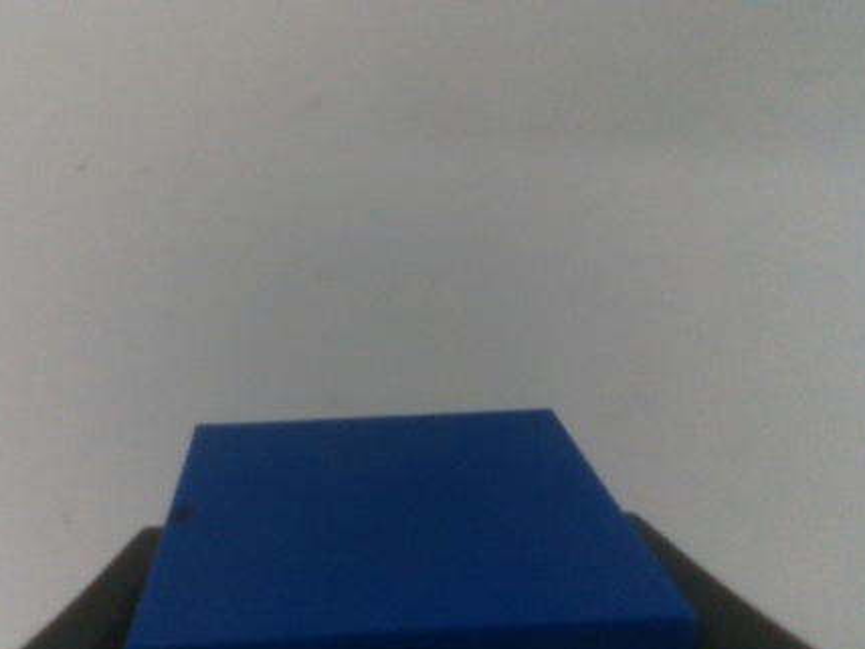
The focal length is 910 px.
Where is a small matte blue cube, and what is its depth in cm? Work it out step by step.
Position in the image: (407, 579)
Edge pixels: (152, 569), (659, 569)
Apparent size = 659 - 152 = 507 px
Physical size ≈ 5.7 cm
Distance = focal length * physical size / apparent size = 910 * 5.7 / 507 = 10.2 cm
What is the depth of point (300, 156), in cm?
20.0
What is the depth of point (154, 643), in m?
0.089
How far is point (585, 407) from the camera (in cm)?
21.8
